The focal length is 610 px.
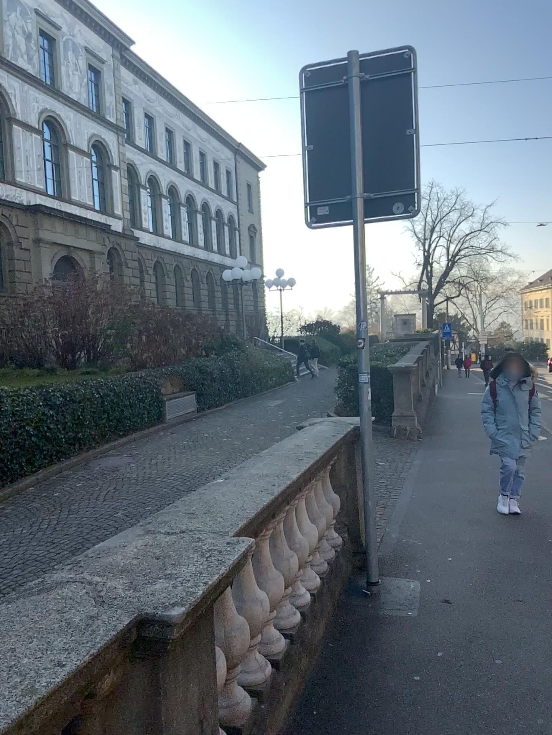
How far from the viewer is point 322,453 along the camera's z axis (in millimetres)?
3162

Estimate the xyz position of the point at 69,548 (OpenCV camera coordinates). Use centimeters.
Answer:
(-55, 50, 162)

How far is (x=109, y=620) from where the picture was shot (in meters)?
1.19

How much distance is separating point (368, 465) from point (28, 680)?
10.3 ft

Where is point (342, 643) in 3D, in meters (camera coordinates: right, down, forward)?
(0.36, 1.52, 3.26)

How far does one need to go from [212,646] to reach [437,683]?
1.62 meters

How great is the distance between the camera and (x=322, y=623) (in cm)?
342

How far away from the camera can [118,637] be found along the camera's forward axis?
46.1 inches

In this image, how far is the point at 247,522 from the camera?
1956mm

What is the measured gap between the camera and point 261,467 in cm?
268

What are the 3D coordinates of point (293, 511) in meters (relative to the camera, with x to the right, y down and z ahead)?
(0.09, 0.76, 3.06)

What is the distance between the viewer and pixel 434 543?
484 cm

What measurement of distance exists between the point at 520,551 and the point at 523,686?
1943 mm

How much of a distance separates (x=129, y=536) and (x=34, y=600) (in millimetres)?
431

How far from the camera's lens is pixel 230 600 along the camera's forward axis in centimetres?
223

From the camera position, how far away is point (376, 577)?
4.09 meters
